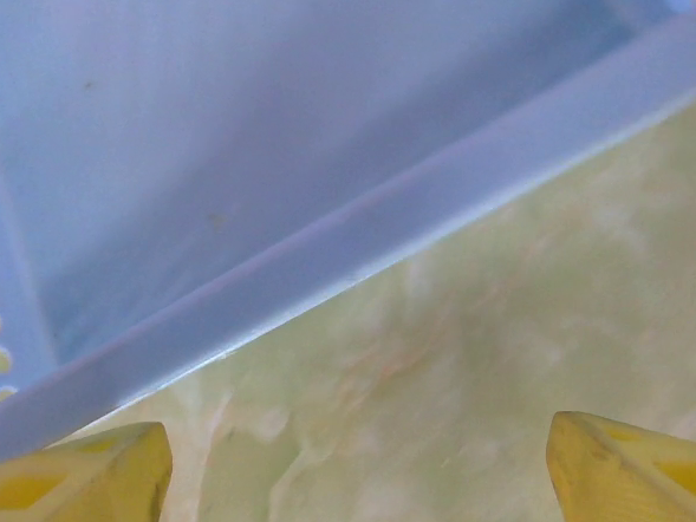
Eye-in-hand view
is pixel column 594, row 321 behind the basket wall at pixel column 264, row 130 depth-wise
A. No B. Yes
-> A.
